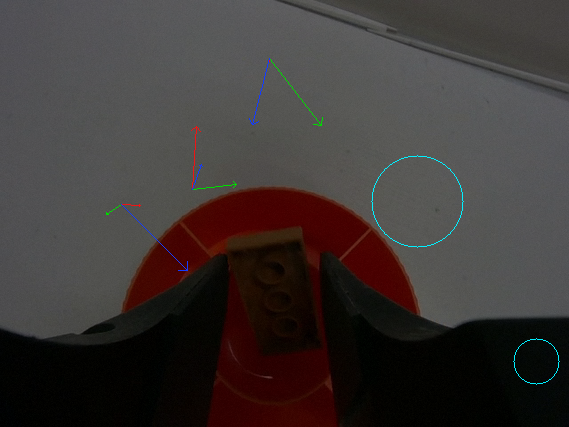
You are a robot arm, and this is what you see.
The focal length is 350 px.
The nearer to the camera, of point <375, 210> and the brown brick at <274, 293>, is the brown brick at <274, 293>.
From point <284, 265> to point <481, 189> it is 253 mm.
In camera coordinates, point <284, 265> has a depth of 134 mm.
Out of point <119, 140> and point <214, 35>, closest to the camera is point <119, 140>.
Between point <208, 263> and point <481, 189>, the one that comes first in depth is point <208, 263>.
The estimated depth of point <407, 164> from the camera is 316 mm.
